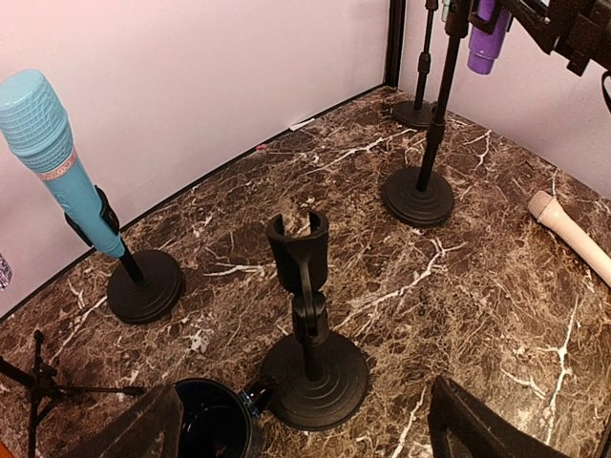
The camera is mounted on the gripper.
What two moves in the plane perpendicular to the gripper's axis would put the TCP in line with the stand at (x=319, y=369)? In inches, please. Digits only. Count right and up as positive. [0.7, -5.8]
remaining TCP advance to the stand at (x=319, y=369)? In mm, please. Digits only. 147
